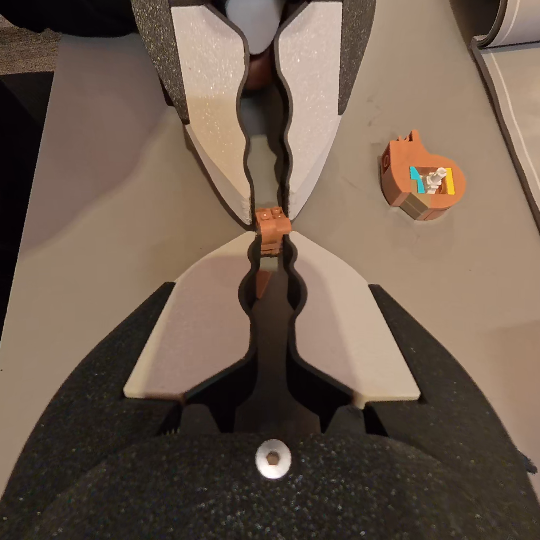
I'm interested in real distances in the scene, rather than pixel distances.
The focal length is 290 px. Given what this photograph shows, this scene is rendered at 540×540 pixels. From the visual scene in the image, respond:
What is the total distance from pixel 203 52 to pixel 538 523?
15.9cm

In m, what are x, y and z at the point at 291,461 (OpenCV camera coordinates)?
(0.004, 0.032, 0.051)

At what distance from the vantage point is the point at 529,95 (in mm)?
176

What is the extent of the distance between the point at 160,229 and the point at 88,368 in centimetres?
11.9

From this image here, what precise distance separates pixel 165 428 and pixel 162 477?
1.2cm

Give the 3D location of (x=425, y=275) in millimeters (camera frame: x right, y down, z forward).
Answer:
(83, 2, 157)

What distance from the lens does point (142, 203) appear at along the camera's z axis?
7.17 inches

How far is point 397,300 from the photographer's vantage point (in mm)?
155

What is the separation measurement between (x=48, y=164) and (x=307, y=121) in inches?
7.01

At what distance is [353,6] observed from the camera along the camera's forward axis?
111mm

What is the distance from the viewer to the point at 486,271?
0.155m

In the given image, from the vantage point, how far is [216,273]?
99 mm

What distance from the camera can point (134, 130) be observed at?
0.647 feet

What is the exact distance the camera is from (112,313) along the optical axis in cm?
16.5

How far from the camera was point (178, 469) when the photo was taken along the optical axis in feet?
0.163

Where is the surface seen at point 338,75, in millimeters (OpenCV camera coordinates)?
(29, -83, 121)

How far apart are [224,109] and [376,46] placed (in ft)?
0.502
